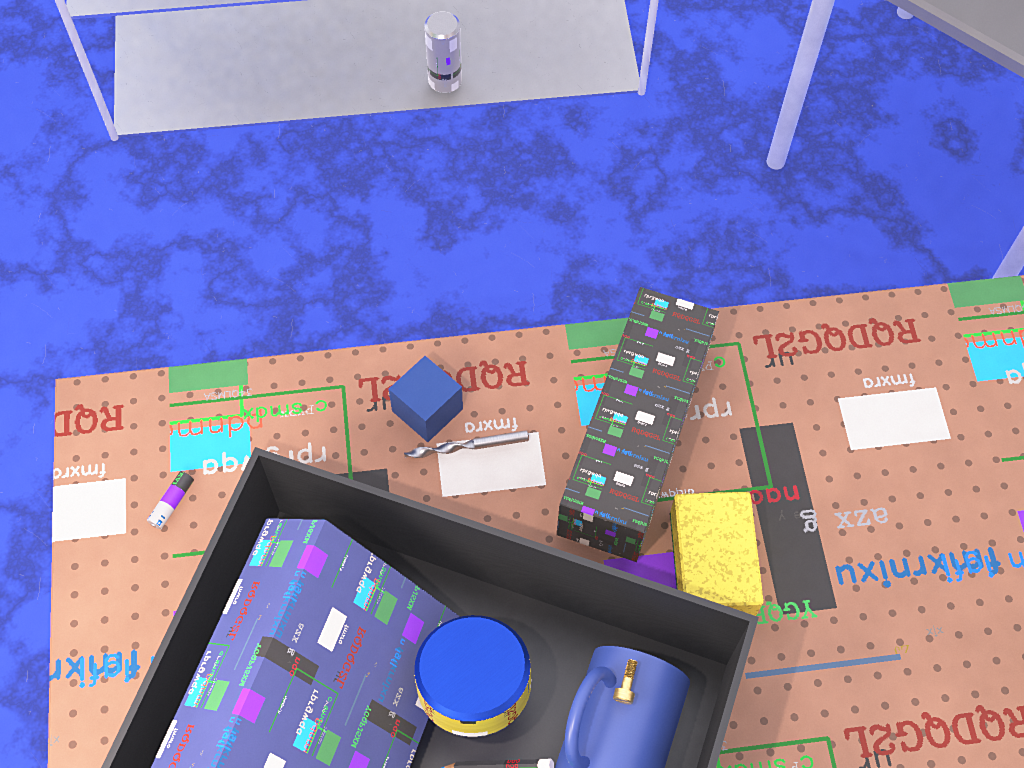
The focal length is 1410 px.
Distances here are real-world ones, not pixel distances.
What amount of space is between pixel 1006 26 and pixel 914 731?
3.140ft

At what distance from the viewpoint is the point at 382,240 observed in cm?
209.7

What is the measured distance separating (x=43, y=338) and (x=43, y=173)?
11.34 inches

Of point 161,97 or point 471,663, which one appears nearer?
point 471,663

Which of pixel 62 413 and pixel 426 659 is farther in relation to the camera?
pixel 62 413

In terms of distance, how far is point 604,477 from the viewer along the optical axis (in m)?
1.13

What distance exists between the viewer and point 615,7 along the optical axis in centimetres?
229.4

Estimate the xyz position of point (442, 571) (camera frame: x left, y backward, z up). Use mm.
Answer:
(57, -1164, -154)

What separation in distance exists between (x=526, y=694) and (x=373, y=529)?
0.20 metres

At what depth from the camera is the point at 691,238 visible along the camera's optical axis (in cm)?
210.3

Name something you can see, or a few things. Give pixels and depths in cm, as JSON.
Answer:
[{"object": "box", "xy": [636, 424], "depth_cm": 115.1}, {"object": "block", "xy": [426, 398], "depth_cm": 119.0}]

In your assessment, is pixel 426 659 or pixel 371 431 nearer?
pixel 426 659

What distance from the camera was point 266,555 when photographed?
1.02 metres

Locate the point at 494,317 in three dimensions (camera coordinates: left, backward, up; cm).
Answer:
(2.5, -204.0, 9.6)

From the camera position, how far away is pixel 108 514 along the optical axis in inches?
46.74

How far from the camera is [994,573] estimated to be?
46.07 inches

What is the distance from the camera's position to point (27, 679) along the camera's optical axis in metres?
1.80

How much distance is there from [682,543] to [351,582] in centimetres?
28.0
